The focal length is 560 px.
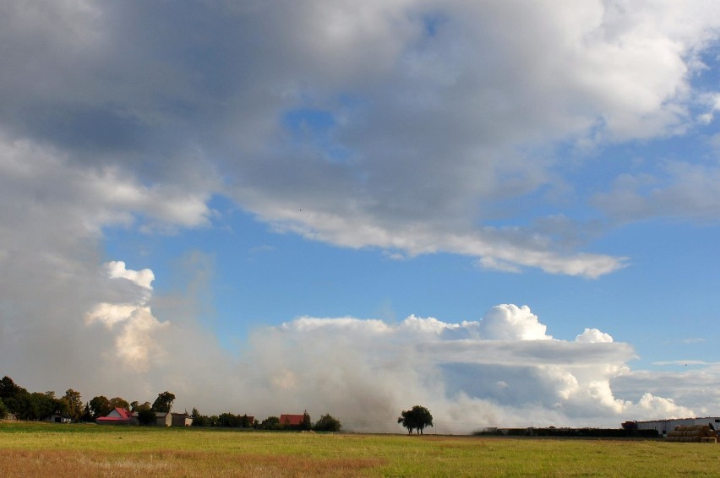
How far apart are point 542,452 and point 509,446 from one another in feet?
38.4

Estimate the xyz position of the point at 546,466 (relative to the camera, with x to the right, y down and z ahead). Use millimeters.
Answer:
(12748, 15581, 38625)

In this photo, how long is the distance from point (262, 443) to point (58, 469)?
37.3 meters

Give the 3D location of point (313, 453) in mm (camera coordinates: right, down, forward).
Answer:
(-4122, 19249, 50531)

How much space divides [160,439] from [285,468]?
4581 cm

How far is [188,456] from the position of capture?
44.5 meters

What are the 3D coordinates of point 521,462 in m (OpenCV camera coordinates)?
(11.97, 16.53, 41.75)

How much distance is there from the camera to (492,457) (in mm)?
47625

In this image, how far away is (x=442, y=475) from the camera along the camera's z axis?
32719 mm

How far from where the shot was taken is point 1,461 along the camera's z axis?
118 ft

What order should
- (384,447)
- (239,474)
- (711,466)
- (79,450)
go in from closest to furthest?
1. (239,474)
2. (711,466)
3. (79,450)
4. (384,447)

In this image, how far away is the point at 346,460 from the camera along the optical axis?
4209 cm

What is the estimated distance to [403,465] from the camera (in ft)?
128

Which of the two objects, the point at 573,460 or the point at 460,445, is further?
the point at 460,445

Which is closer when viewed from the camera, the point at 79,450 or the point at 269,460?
the point at 269,460

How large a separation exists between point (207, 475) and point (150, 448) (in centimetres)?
2847

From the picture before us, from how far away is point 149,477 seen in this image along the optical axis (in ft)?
96.3

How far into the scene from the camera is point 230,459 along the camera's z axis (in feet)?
139

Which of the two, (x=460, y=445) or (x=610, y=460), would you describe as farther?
(x=460, y=445)

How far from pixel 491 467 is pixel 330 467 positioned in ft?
35.3

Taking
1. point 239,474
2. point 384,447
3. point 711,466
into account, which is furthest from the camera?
point 384,447

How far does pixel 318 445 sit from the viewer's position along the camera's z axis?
64562mm

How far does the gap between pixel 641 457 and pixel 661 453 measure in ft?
26.7
